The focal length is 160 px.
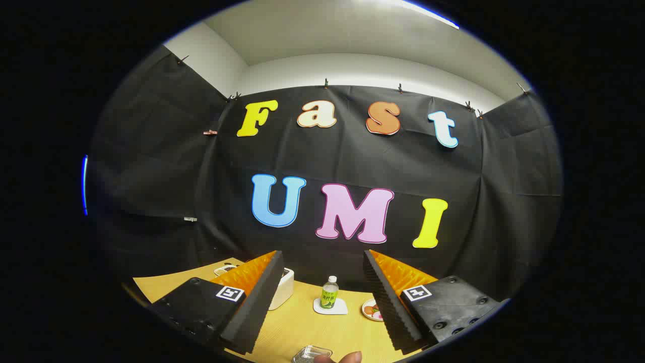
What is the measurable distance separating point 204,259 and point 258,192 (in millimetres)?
802

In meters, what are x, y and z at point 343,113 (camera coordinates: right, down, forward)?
(0.103, -0.493, 0.855)

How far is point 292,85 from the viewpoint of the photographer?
996mm

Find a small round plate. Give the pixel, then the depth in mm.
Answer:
(372, 308), 500 mm

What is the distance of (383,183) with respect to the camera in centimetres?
78.3

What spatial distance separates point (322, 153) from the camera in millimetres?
866

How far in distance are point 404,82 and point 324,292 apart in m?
1.436

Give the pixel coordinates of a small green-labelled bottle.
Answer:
[329, 292]

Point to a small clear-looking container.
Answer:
[310, 354]

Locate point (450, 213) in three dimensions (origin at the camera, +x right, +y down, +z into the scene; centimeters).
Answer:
(65.6, 15.0, 68.3)

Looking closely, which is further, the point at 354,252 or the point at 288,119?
the point at 288,119

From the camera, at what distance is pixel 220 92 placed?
97.7 centimetres

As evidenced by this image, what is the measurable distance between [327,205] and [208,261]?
1.075 meters

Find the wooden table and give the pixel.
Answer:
[303, 322]

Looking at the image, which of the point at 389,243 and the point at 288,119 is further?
the point at 288,119

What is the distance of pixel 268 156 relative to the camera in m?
0.935

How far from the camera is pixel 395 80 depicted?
2.721 ft

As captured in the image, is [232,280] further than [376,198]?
No

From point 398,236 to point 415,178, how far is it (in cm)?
34.2

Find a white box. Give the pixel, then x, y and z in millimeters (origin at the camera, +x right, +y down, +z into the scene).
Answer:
[282,292], at (-172, 475, 513)

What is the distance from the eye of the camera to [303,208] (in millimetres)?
859

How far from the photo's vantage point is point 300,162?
0.889m
